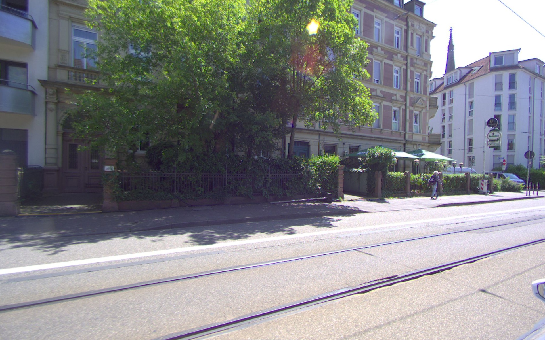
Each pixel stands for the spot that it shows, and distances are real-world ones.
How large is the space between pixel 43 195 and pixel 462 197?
21.9m

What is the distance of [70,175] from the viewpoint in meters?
13.6

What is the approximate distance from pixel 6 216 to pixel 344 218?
999cm

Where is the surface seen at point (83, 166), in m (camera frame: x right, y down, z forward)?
(-9.48, -0.29, 13.90)

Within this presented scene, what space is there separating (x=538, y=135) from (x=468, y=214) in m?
46.1

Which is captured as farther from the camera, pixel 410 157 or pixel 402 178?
pixel 410 157

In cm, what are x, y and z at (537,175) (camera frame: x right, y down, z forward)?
(3094, 38, 3292)

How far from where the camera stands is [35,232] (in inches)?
266

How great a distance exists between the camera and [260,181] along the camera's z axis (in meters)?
12.0

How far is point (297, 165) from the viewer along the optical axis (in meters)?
13.1

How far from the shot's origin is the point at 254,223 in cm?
842

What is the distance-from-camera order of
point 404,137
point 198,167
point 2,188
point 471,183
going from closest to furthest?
point 2,188 < point 198,167 < point 471,183 < point 404,137

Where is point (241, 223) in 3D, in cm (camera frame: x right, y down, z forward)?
(-100, 150, 836)

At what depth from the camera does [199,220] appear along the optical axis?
8.17 m

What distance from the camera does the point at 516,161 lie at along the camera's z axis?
38413 millimetres

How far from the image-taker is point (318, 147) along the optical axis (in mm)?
21086

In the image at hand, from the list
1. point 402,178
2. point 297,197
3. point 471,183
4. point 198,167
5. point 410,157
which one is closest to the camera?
point 198,167

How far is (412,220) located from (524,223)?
10.9ft

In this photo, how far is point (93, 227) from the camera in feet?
24.1

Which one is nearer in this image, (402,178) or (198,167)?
(198,167)

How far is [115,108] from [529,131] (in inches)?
2068

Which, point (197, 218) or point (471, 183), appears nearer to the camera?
point (197, 218)

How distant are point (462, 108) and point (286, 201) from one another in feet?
141
